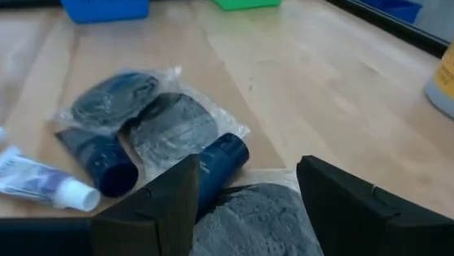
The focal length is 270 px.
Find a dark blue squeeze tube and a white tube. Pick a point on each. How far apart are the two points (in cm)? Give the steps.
Dark blue squeeze tube: at (96, 150), depth ≈ 19.2 cm
White tube: at (13, 175), depth ≈ 17.9 cm
Difference across the image ≈ 5.3 cm
Depth difference = 19.2 − 17.9 = 1.3 cm
Total distance = √(difference across the image² + depth difference²) = √(5.3² + 1.3²) = 5.5 cm
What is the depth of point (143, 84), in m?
0.241
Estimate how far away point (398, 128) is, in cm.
25.4
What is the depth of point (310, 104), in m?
0.281
